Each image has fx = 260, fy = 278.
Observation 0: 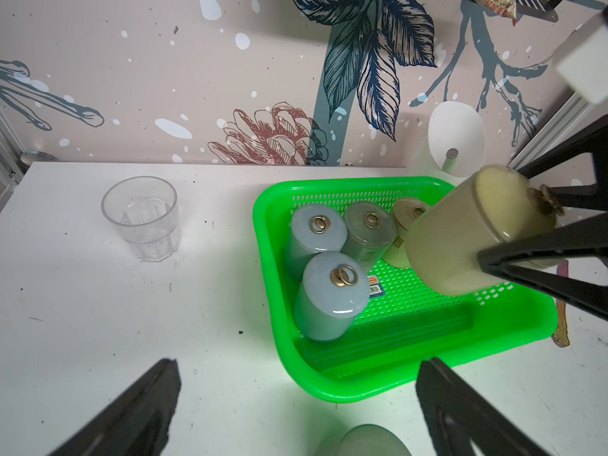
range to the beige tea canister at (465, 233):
184 mm
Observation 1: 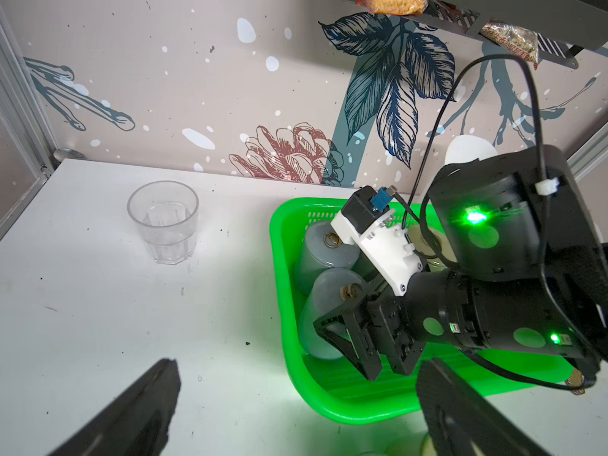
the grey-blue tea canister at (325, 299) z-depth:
278 mm
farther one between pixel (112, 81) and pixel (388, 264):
pixel (112, 81)
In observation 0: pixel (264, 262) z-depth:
291 mm
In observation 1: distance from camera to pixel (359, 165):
600 mm
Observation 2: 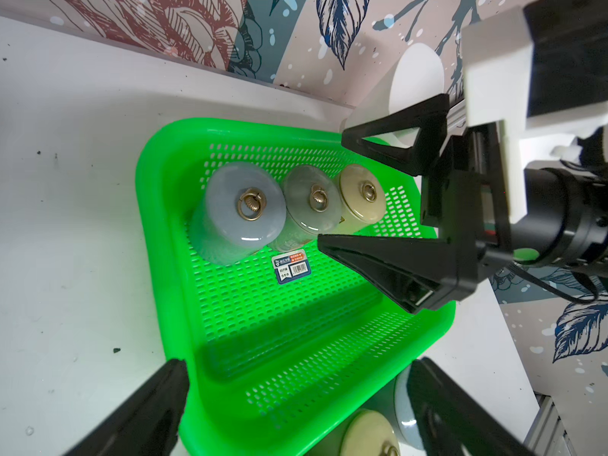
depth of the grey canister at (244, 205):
223 mm
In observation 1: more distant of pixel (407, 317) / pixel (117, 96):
pixel (117, 96)
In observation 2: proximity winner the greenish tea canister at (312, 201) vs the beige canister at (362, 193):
the greenish tea canister
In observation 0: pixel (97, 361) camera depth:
283 mm
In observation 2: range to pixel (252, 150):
267 mm
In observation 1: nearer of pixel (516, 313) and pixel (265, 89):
pixel (516, 313)
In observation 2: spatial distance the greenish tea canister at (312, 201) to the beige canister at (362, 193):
82 mm
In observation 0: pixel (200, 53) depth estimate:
412 mm
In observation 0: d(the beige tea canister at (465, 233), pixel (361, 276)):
122 mm
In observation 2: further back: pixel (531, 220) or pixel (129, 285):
pixel (129, 285)
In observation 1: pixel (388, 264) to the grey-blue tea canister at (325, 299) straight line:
88 mm
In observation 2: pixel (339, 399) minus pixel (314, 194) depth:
-50 mm
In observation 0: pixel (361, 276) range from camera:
285 mm
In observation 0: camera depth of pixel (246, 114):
489 mm
